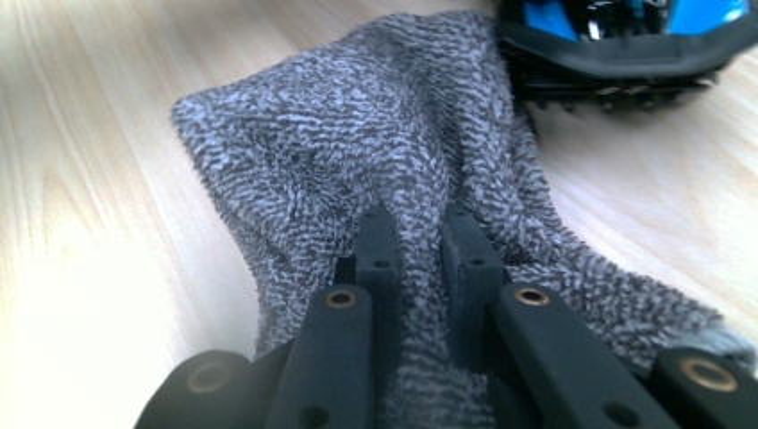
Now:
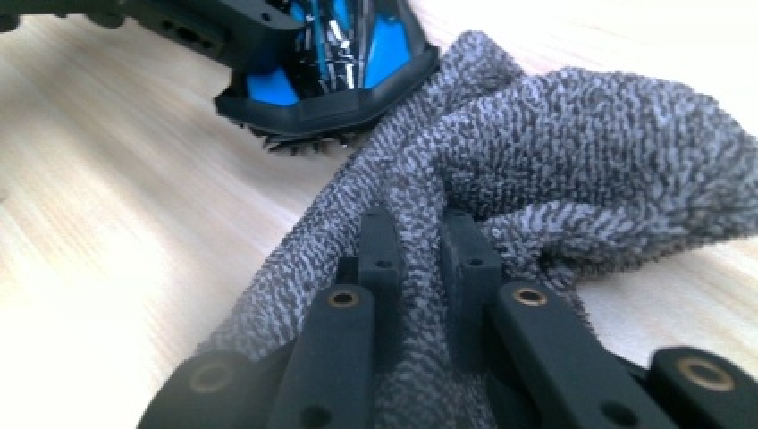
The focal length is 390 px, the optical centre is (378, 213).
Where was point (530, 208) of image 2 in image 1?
moved
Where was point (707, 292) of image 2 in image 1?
out of view
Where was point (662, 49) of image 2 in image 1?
out of view
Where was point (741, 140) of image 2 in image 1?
out of view
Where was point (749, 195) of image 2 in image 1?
out of view
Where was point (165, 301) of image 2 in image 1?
hidden
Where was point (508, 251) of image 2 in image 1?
moved
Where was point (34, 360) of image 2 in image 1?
[244, 259]
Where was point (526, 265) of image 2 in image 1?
moved
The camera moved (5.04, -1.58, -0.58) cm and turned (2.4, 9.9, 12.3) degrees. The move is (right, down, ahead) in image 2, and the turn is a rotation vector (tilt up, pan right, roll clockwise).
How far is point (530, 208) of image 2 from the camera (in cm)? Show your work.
Same point in image 1: it moved, so can't triangulate
Depth ≈ 8.8 cm
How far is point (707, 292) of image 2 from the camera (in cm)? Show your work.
Same point in image 1: out of view, so can't triangulate
Depth ≈ 11.0 cm
